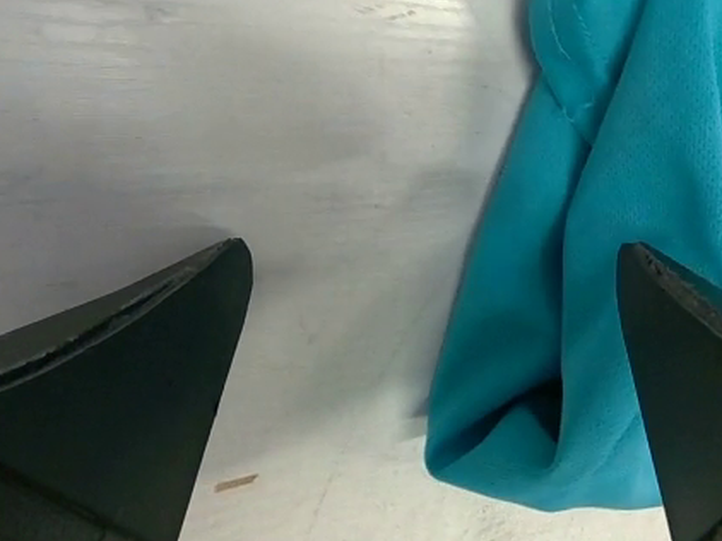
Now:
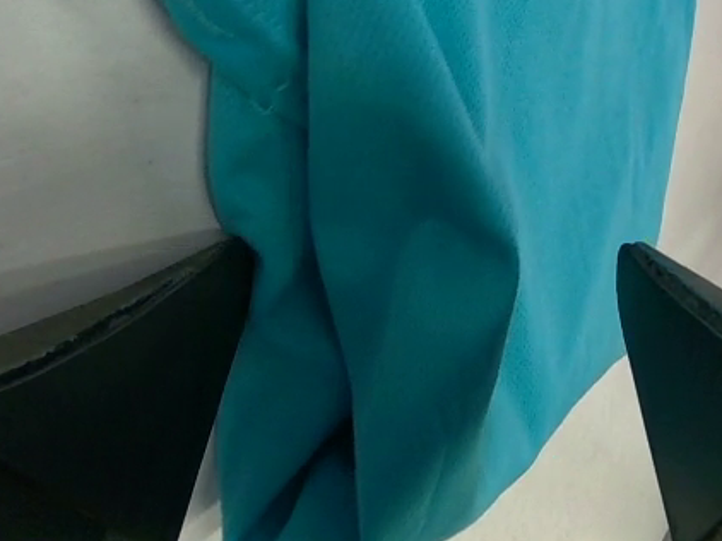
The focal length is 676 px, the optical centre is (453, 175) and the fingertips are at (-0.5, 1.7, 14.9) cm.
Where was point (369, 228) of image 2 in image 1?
[617, 227]
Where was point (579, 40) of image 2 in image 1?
out of view
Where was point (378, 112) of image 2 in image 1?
[658, 139]
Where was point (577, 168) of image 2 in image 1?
out of view
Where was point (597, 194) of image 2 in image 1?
out of view
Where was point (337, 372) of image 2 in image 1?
[552, 340]
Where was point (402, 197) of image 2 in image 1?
[653, 209]
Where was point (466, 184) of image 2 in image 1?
[708, 211]
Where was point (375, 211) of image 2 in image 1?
[627, 214]
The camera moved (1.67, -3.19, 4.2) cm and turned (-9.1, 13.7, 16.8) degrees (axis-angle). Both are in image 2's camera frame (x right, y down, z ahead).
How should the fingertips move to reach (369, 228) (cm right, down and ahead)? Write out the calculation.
In image 1: (617, 227)
Lens distortion: small
Corrected for the turn = (617, 227) rotated by (9.1, -13.7, -16.8) degrees = (447, 95)
Parallax in y = 95 - 228 = -133 px
Pixels from centre = 95 - 175 = -80 px
Depth = (focal length · move down - pixels from centre · move ahead) / parallax = (676 · (-3.19) - (-80) · 4.2) / (-133) = (-2156.44 - (-336)) / (-133) = -1820.44 / (-133) = 13.7 cm
Right of the camera = (x - centre x) · depth / focal length = (369 - 453) · 13.7 / 676 = -1.7 cm
Down from the camera = (y - centre y) · depth / focal length = (228 - 175) · 13.7 / 676 = 1.1 cm
Offset = (right, down, depth) - fingertips = (-1.7, 1.1, 13.7) - (-0.5, 1.7, 14.9) = (-1.2, -0.6, -1.2) cm
Would the fingertips close on that exact spot? maybe
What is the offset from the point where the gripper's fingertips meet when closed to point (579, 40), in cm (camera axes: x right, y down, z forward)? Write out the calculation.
In image 1: out of view, so can't triangulate
Estimated depth ≈ 19.8 cm
Right of the camera = (x - centre x) · depth / focal length = (579 - 453) · 19.8 / 676 = 3.7 cm
Down from the camera = (y - centre y) · depth / focal length = (40 - 175) · 19.8 / 676 = -4.0 cm
Offset = (right, down, depth) - fingertips = (3.7, -4.0, 19.8) - (-0.5, 1.7, 14.9) = (4.2, -5.7, 4.9) cm
Would the fingertips close on that exact spot? no
